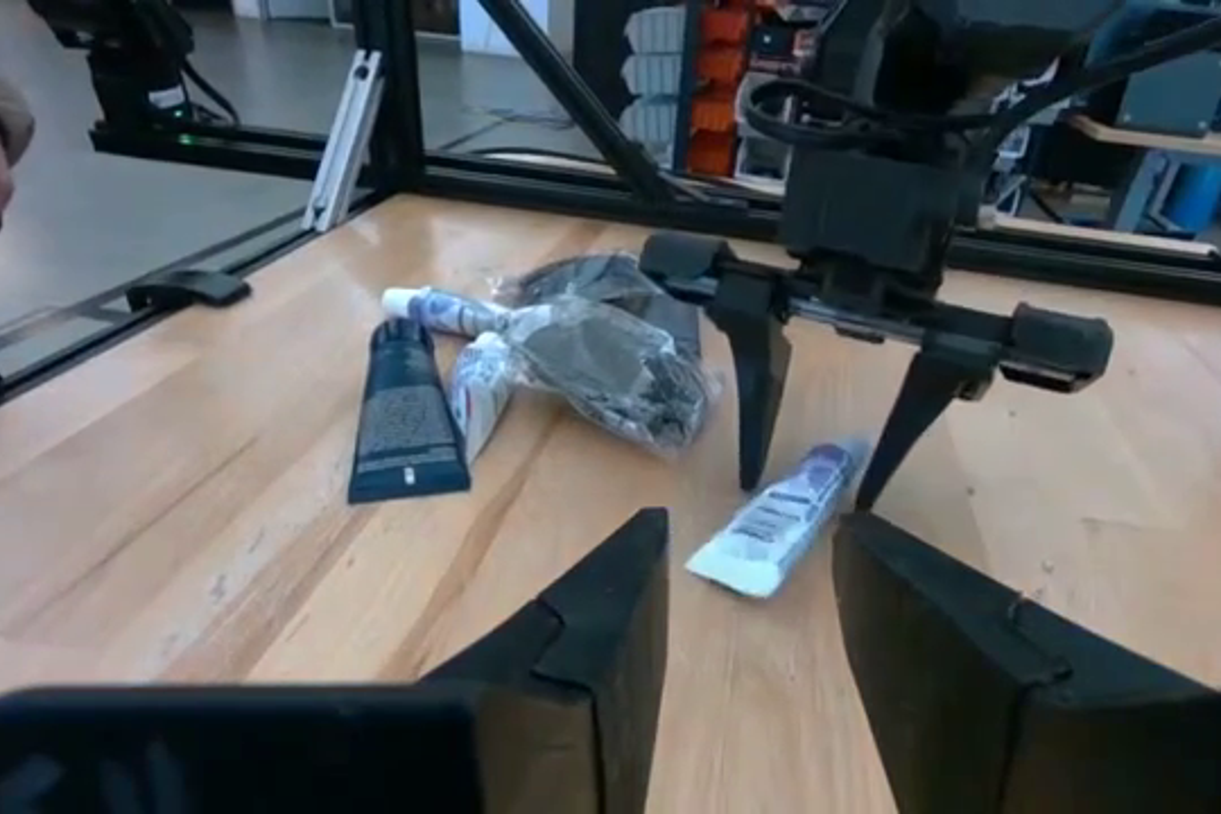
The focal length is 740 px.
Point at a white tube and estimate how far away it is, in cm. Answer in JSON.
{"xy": [751, 555], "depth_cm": 26.2}
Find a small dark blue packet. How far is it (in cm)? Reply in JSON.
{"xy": [410, 464], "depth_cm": 29.1}
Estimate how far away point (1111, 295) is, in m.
0.555
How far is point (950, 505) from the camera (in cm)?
31.3
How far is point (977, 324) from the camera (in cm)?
27.3
